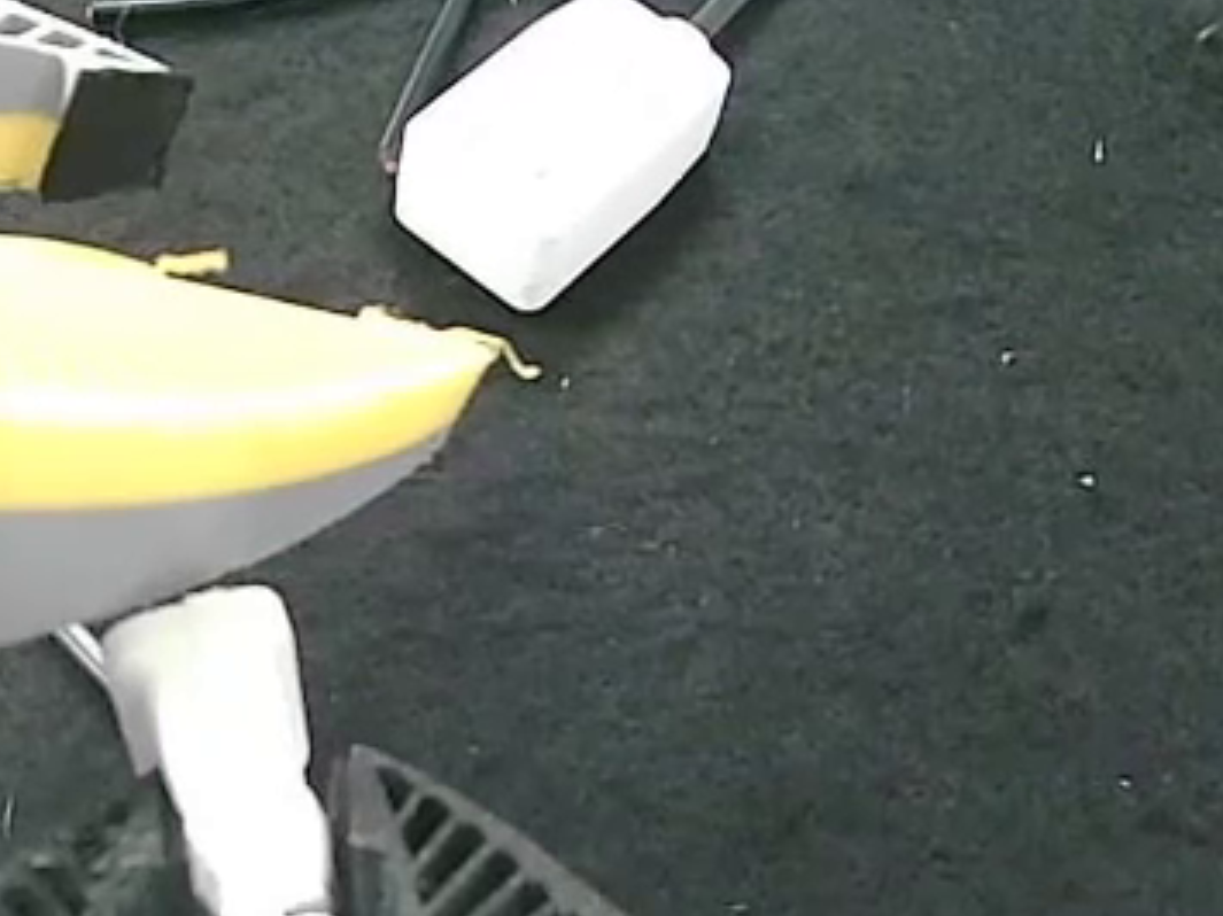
Width across the white plug at pixel (549, 153), please.
Approximately 0.033 m.
How far into the scene is the white plug at pixel (549, 153), counting from the camera?
Maybe 0.224 m.
How much does the white plug at pixel (549, 153) measure along its longest side?
Around 0.051 m, longest side.
